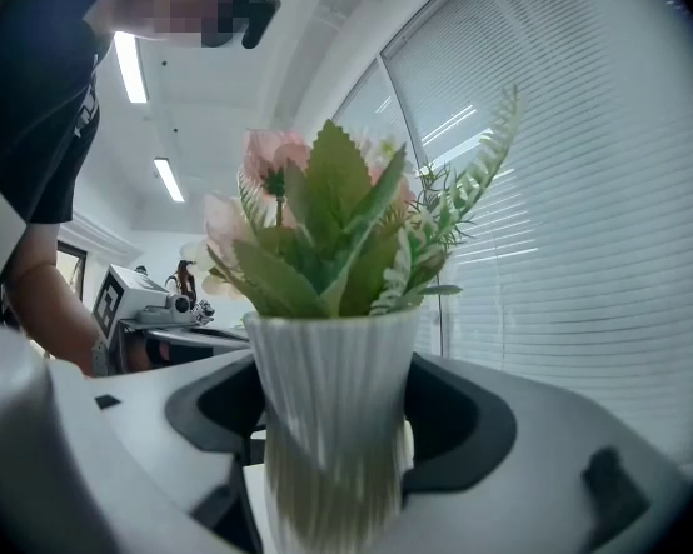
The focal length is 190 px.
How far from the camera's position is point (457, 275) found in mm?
485

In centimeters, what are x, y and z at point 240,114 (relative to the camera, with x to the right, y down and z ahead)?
(-136.4, -211.9, 172.9)

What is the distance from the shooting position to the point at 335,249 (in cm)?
6.6

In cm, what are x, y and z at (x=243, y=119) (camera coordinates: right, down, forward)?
(-136.9, -211.1, 181.9)

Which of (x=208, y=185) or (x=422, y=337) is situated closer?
(x=422, y=337)

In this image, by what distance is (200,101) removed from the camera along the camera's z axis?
1.355m

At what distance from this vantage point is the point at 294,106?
1.795 m

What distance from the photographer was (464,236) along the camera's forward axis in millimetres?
463

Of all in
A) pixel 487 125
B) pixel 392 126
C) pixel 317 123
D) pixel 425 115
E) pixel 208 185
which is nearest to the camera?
pixel 487 125

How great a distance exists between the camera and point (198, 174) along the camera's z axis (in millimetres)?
2582

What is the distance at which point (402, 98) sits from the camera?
58.4cm

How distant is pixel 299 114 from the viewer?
1820 mm

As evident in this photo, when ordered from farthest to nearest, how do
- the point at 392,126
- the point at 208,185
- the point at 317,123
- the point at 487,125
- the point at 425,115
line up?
1. the point at 208,185
2. the point at 317,123
3. the point at 392,126
4. the point at 425,115
5. the point at 487,125

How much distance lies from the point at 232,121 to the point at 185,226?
100.77 inches

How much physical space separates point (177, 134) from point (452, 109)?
11.229 feet

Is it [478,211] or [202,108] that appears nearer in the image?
[478,211]

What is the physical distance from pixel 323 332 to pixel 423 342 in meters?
0.592

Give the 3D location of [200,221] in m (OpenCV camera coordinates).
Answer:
(-3.132, -1.141, 3.286)

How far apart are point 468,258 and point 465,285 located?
0.239 ft

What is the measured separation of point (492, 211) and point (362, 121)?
0.826 m

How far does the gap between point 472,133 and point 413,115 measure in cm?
28.1

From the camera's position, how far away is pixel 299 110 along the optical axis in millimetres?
1820

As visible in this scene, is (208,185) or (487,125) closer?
(487,125)
